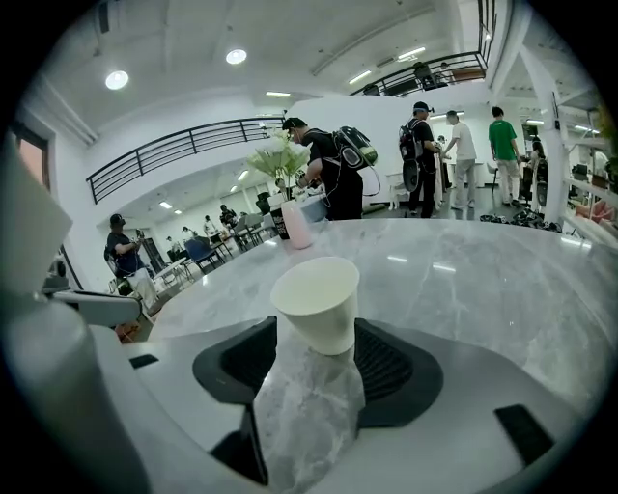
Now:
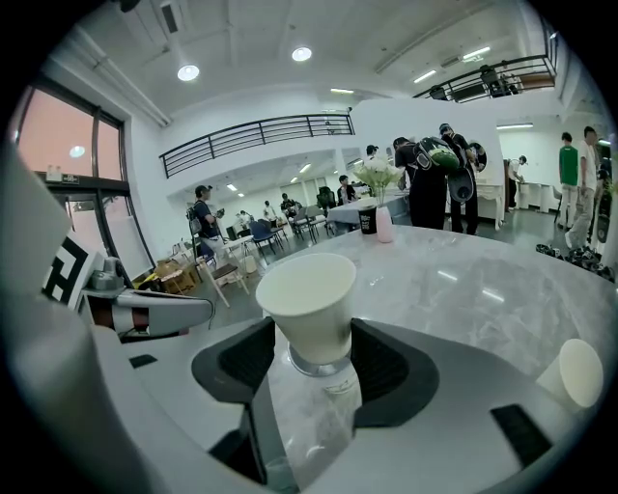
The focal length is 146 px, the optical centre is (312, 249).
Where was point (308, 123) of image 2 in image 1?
[242, 128]
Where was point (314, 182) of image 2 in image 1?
[255, 189]
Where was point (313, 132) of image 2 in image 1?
[247, 137]
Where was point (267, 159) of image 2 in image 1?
[200, 170]
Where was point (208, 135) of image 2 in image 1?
[136, 149]
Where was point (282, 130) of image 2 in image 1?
[214, 137]
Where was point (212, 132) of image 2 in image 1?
[141, 146]
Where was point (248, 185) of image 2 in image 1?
[184, 201]
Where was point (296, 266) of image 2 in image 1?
moved
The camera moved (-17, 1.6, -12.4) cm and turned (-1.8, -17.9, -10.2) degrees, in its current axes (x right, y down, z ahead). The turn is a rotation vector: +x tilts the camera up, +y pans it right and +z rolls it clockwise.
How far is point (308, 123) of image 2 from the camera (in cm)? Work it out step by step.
Same point in image 1: (242, 128)
Lens distortion: too large to triangulate
Depth ≈ 366.1 cm
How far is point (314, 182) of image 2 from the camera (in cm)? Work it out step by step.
Same point in image 1: (255, 189)
Lens distortion: small
With the camera's turn undone = (255, 189) rotated by (1.8, 17.9, 10.2) degrees = (314, 182)
Shift in x = 314 − 314 = 0 px, too small to triangulate
Depth ≈ 530.9 cm
